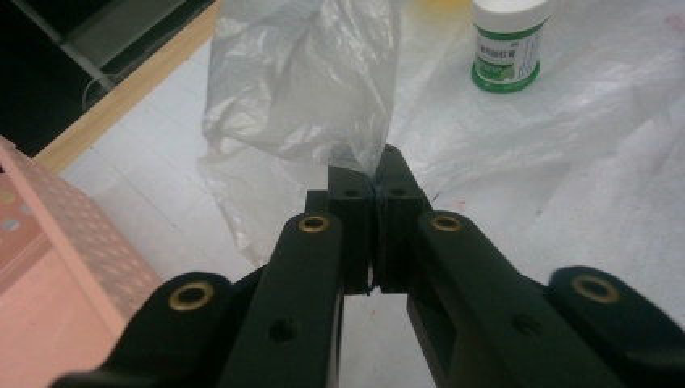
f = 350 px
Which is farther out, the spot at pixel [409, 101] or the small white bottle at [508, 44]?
The spot at pixel [409, 101] lies farther out.
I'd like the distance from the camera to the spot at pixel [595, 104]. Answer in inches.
7.5 inches from the camera.
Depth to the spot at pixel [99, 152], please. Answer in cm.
Somewhere near 30.1 centimeters.
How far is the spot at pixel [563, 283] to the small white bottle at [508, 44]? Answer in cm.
That's roughly 16.2 centimeters.
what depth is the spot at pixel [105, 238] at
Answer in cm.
Roughly 18.9 centimeters from the viewpoint.
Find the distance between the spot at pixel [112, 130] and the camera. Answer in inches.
Around 12.3 inches.
